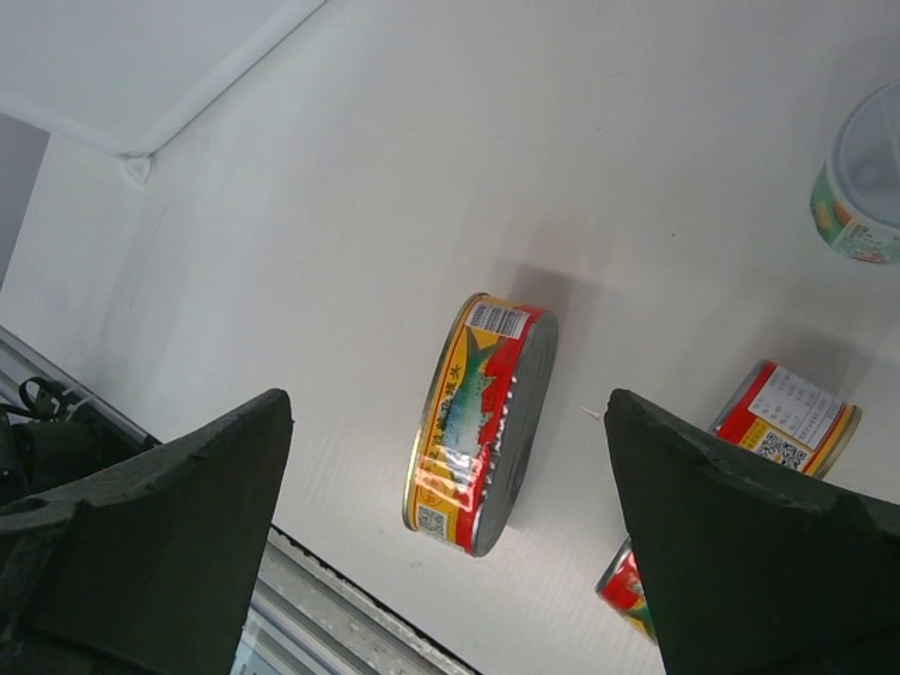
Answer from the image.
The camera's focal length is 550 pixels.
### Find the distance between the orange-patterned can at pixel (495,364) and the camera. (in cm)
28.3 cm

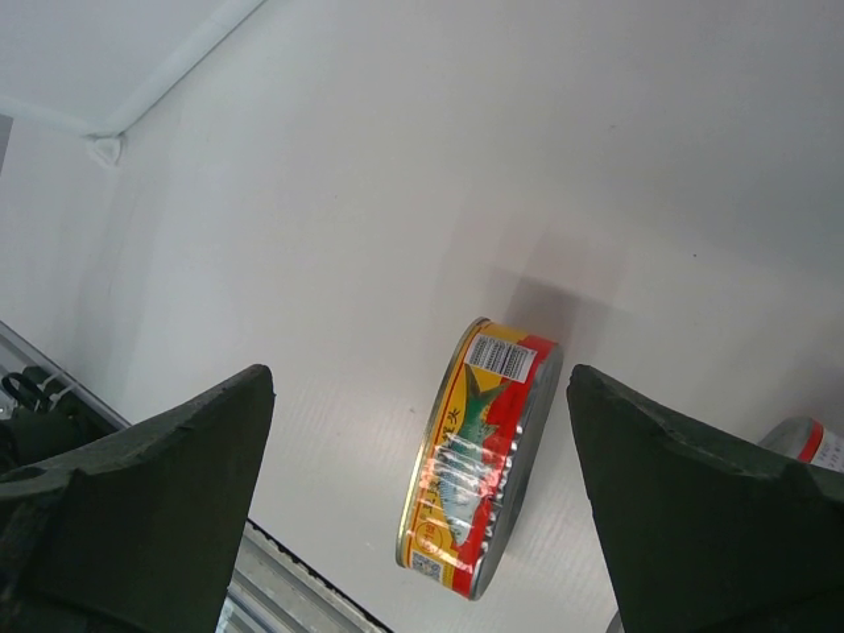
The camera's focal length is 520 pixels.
### Find the distance between the orange-patterned can at pixel (479,447) and the camera. (in cm)
24.1 cm

